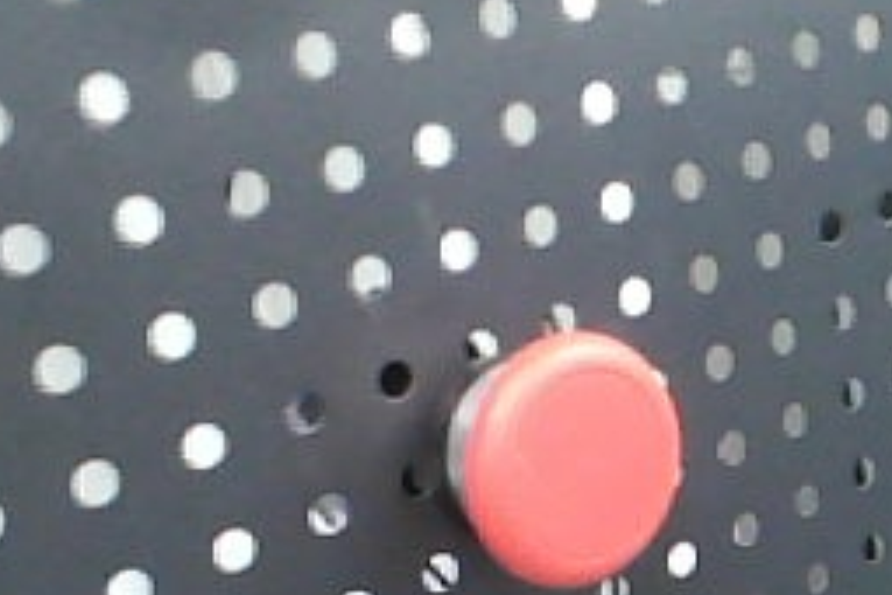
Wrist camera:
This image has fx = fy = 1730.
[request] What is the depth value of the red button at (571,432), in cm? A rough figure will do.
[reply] 25 centimeters
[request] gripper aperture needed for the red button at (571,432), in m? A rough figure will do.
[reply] 0.04 meters
